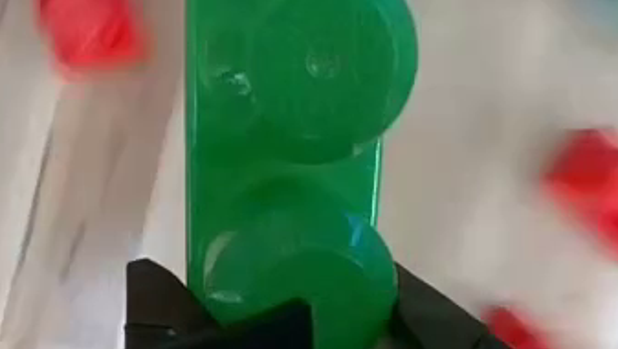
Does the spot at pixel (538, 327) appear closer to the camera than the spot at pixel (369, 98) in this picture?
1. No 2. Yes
1.
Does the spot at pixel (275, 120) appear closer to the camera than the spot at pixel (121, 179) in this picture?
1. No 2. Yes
2.
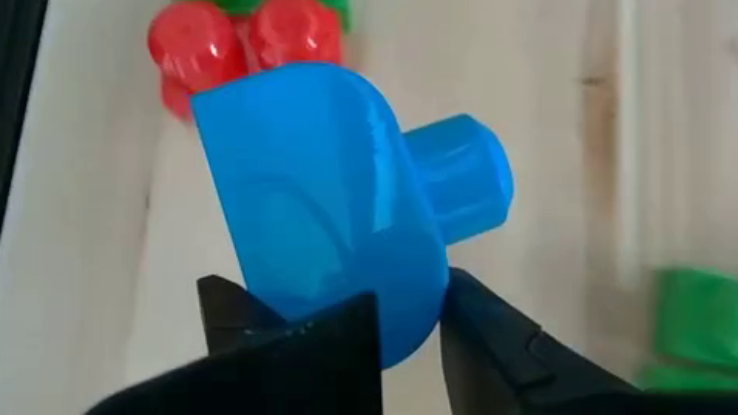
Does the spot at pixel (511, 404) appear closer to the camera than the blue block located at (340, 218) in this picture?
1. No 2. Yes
2.
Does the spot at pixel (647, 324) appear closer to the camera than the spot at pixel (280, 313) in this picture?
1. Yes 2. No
2.
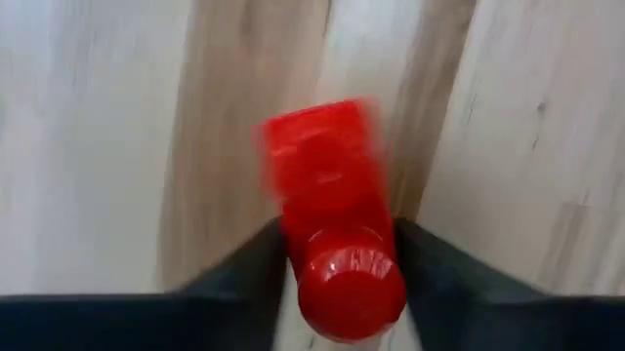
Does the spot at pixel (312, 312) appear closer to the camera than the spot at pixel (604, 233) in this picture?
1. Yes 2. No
1.
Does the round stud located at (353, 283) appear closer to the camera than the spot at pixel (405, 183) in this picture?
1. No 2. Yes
2.
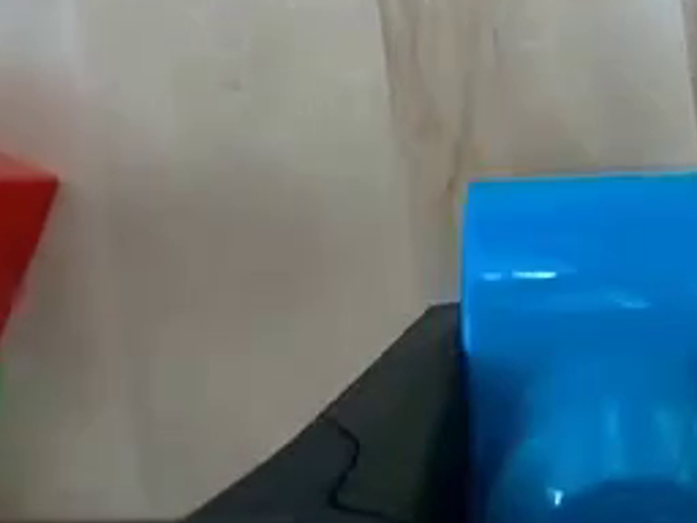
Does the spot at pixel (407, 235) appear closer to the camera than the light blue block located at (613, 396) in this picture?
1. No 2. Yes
1.
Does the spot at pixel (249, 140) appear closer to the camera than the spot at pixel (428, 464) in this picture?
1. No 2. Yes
1.
